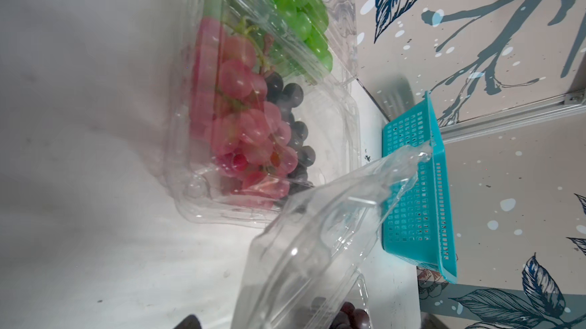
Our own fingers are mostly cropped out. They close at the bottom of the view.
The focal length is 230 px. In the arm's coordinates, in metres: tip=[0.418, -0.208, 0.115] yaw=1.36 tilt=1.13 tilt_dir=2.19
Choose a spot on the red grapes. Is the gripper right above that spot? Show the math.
Red grapes: pixel (243, 140)
Where the gripper would land: (188, 302)
Gap right in the image ≈ -0.013 m, after correcting for the viewing angle (in raw pixels, the point is right of the landing spot)
Gap up in the image ≈ 0.086 m
Image right, in the arm's axes = (cos(yaw), sin(yaw)) = (cos(1.36), sin(1.36)) = (0.209, 0.978)
Image up, in the arm's axes = (-sin(yaw), cos(yaw)) = (-0.978, 0.209)
Move = gap right * image right + gap up * image up = -0.013 * (0.209, 0.978) + 0.086 * (-0.978, 0.209) = (-0.087, 0.005) m
Goal = tip + move = (0.418, -0.208) + (-0.087, 0.005) = (0.331, -0.203) m
Length of the move = sqrt((-0.087)^2 + 0.005^2) = 0.087 m
Lined up (within 0.02 m)? 0.087 >= 0.02, so no
